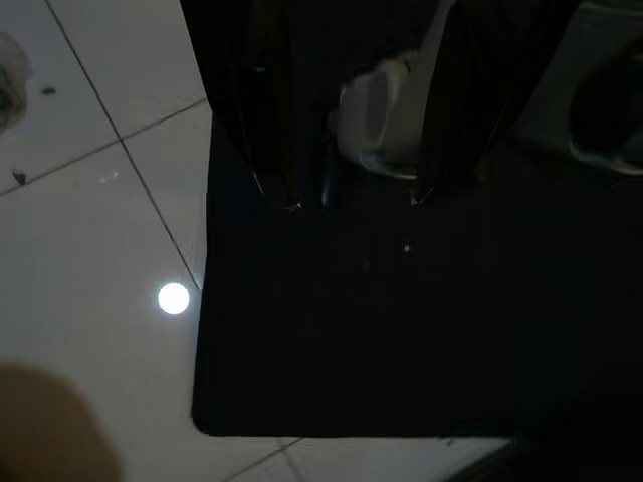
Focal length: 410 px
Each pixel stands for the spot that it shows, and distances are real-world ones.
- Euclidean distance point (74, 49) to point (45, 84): 0.07m.
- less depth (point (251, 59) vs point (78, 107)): Point (251, 59).
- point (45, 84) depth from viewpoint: 0.66m.
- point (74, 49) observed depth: 0.66m.
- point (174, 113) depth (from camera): 0.66m.
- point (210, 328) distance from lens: 0.67m.
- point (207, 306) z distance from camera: 0.67m.
